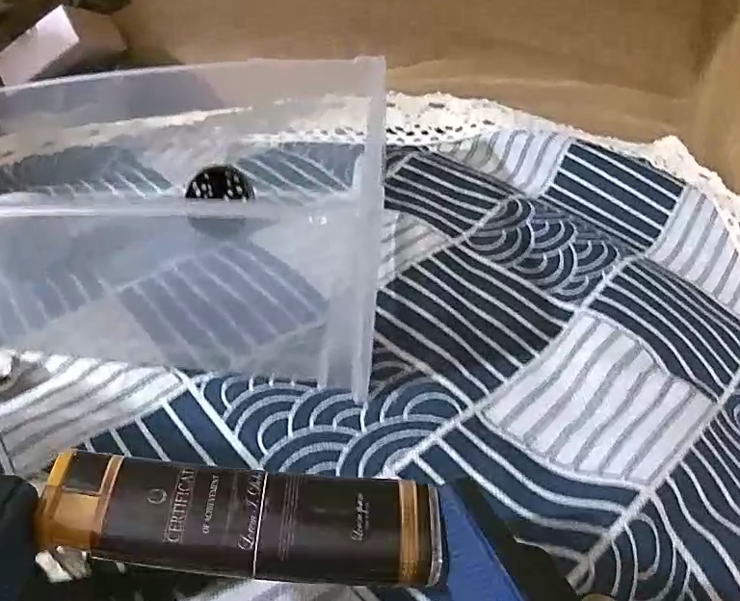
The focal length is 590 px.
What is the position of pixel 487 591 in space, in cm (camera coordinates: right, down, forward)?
(2.1, 4.6, 8.8)

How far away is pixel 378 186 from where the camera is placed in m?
0.172

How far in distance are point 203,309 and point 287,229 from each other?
0.046 meters

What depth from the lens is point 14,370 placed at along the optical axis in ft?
0.678

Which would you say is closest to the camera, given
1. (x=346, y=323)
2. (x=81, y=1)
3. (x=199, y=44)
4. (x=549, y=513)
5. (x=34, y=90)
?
(x=549, y=513)

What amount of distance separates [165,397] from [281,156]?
0.196 meters

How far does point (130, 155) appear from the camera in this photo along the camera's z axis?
0.355 meters

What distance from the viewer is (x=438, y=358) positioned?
0.731 feet

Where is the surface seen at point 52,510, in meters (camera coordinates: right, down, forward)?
(-0.059, 0.040, 0.096)

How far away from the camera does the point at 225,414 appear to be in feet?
0.647

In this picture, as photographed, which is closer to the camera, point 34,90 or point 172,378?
point 172,378

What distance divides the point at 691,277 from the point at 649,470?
0.148 metres

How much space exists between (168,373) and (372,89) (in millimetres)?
146

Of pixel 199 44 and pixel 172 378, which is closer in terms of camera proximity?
pixel 172 378

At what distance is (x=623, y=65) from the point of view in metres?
0.377

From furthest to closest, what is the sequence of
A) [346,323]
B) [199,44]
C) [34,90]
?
[199,44], [34,90], [346,323]

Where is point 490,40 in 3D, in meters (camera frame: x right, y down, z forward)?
(0.091, -0.178, 0.382)

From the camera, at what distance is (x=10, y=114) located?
0.308m

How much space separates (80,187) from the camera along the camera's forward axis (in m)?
0.331

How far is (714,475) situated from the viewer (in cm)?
16.7

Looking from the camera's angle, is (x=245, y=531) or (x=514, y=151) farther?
(x=514, y=151)

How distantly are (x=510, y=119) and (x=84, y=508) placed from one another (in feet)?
1.090

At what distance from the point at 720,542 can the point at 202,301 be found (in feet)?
0.601
